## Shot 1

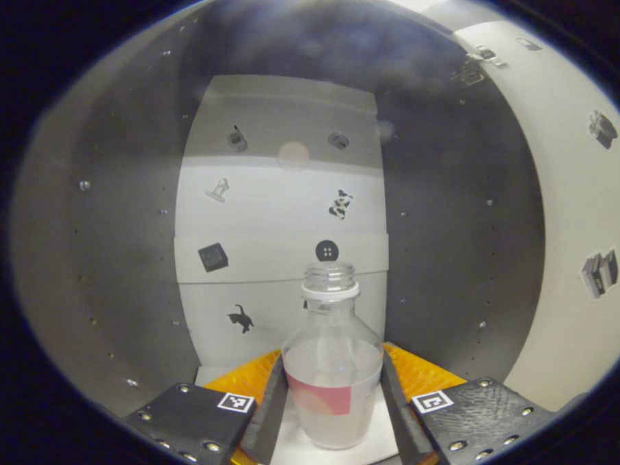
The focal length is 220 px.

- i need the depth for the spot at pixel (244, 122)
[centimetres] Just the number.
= 34.8
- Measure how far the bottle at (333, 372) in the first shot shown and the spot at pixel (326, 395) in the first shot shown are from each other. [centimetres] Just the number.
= 2.0
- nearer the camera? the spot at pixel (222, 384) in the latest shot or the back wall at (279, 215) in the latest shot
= spot at pixel (222, 384) in the latest shot
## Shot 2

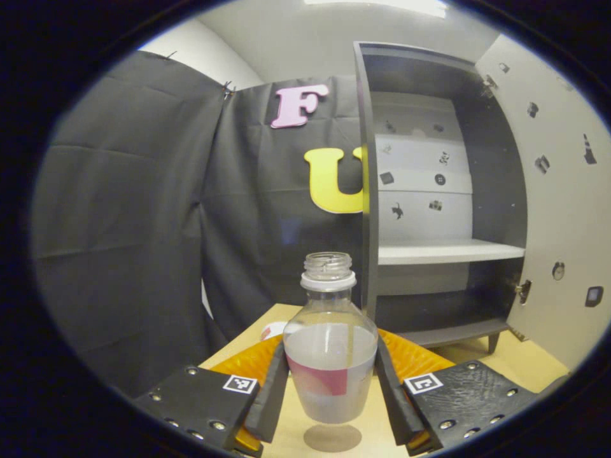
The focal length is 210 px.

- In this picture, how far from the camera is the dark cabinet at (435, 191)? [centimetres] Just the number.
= 55.3
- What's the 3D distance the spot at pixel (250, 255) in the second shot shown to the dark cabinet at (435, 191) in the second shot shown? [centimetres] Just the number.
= 80.6
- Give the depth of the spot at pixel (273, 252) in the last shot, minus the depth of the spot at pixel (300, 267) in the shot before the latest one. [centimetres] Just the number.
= 53.7
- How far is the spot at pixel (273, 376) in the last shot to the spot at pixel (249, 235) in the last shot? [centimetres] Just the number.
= 85.7
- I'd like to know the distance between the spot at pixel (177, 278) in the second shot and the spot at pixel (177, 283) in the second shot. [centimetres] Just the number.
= 2.6
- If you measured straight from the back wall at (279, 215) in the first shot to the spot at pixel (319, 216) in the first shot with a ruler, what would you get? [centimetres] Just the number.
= 6.7
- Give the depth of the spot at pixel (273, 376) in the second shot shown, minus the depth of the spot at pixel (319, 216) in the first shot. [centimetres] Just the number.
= -28.7
